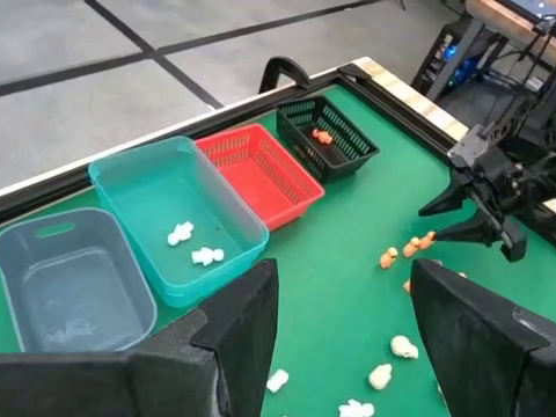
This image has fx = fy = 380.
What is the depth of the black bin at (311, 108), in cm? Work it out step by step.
Physical span ≈ 16.3 cm
Opposite edges: (287, 103), (354, 170)
Apparent span = √((354 - 287)² + (170 - 103)²) = 95 px
Distance from the camera = focal length · physical span / apparent span = 380 · 16.3 / 95 = 65.2 cm
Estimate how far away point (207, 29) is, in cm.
249.4
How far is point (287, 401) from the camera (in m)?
0.38
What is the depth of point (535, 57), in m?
1.67
